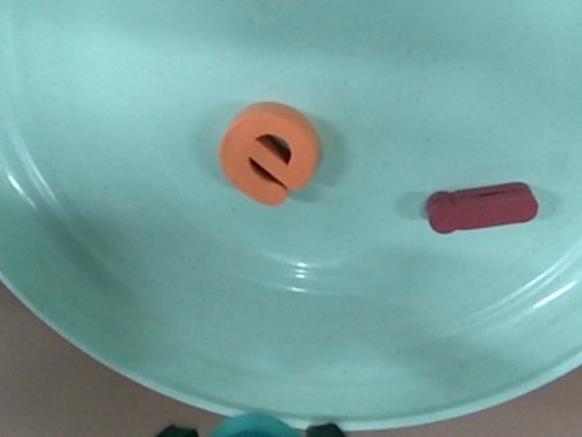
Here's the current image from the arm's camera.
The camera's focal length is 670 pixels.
**Work out how far the green plate at pixel (x=80, y=33) is from the camera's viewpoint. Give it in centimeters. Tell me briefly.**
Depth: 16.8 centimeters.

**the depth at pixel (x=123, y=189) in centimeters? Tell me briefly.**
The camera is 18.9 centimeters from pixel (x=123, y=189).

**Distance from the green plate at pixel (x=80, y=33) to pixel (x=123, y=189) in centimeters? Tell me briefly.**
Best guess: 4.4 centimeters.

